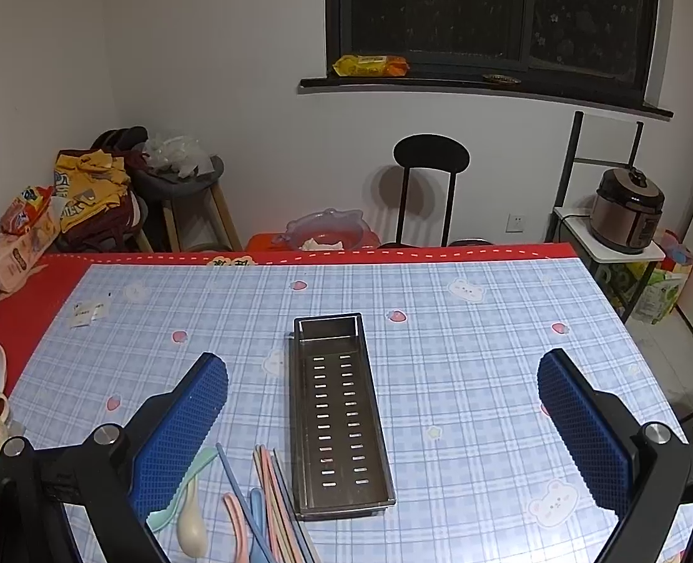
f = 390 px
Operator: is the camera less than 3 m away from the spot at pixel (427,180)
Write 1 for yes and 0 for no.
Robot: 1
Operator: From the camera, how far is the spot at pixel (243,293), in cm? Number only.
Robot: 65.4
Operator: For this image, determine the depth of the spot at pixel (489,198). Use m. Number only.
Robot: 1.452
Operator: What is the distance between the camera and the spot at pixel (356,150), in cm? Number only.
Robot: 133.3
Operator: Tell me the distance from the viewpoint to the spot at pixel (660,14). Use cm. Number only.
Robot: 89.9
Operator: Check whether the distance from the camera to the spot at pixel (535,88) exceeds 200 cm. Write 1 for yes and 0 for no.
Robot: 0
